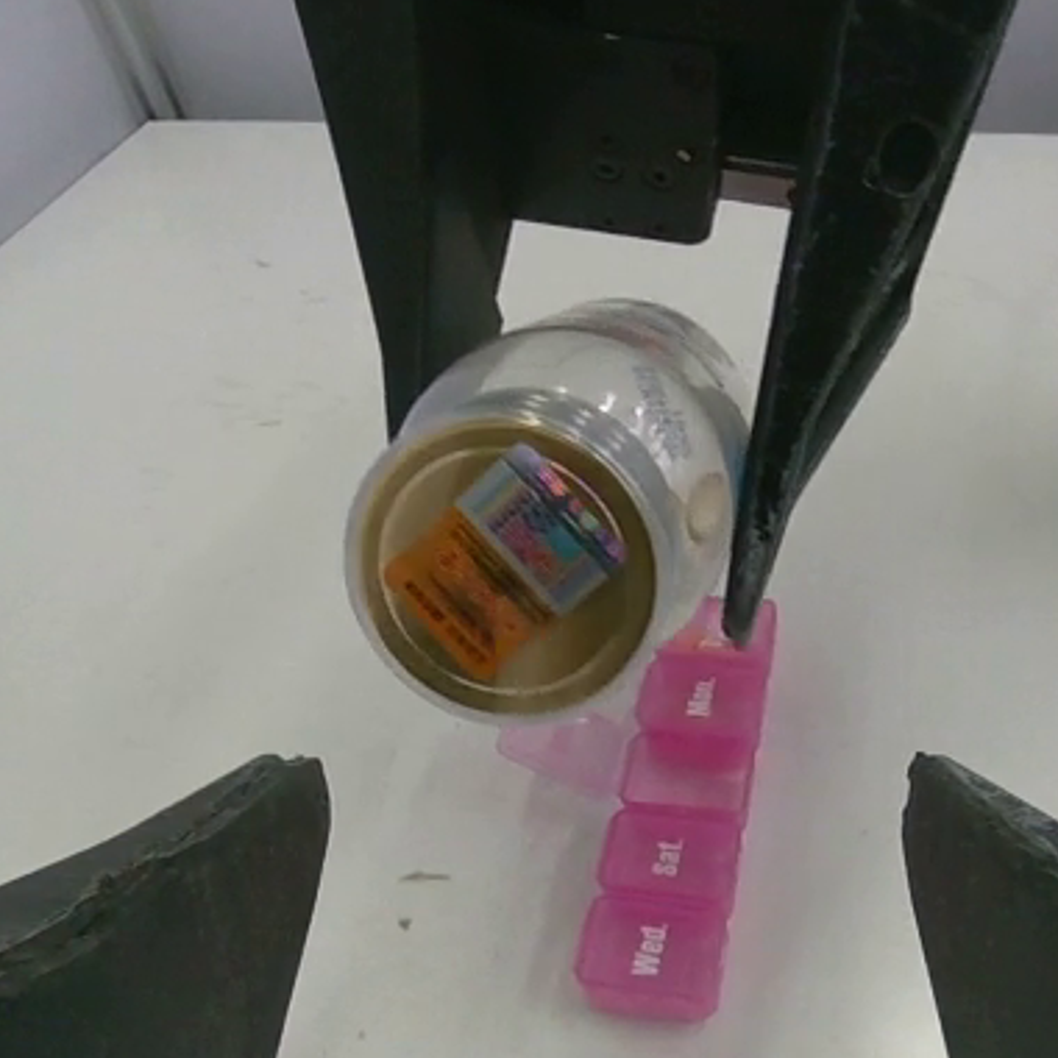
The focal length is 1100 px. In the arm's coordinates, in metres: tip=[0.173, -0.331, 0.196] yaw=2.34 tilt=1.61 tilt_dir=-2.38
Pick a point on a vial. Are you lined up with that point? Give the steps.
Vial: at (541, 516)
Where the gripper would land if it went straight down: (608, 783)
Error right in the image ≈ -0.002 m
Error up in the image ≈ 0.008 m
Image right, in the arm's axes = (cos(yaw), sin(yaw)) = (cos(2.34), sin(2.34)) = (-0.696, 0.718)
Image up, in the arm's axes = (-sin(yaw), cos(yaw)) = (-0.718, -0.696)
Move = error right * image right + error up * image up = -0.002 * (-0.696, 0.718) + 0.008 * (-0.718, -0.696) = (-0.004, -0.007) m
Goal = tip + move = (0.173, -0.331) + (-0.004, -0.007) = (0.169, -0.338) m
Length of the move = sqrt((-0.004)^2 + (-0.007)^2) = 0.008 m
Lined up (within 0.02 m)? 0.008 < 0.02, so yes
